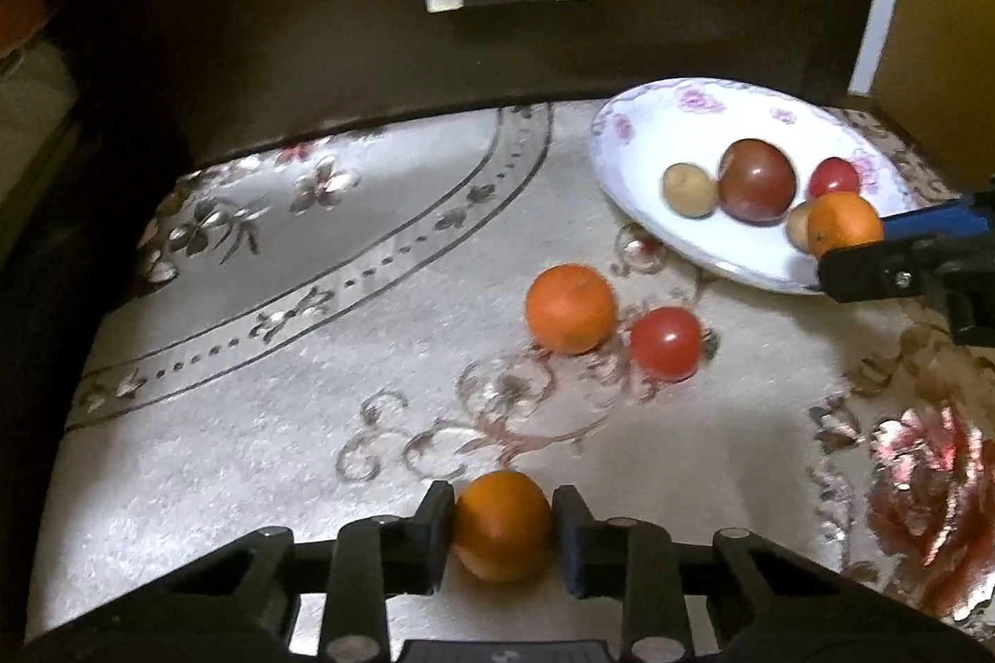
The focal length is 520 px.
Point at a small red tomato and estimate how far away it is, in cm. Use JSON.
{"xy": [664, 336], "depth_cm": 18.3}
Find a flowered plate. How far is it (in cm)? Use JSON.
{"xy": [656, 125], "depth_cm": 26.9}
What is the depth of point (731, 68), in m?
0.289
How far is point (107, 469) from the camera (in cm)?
18.1
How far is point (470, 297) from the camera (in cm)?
22.6
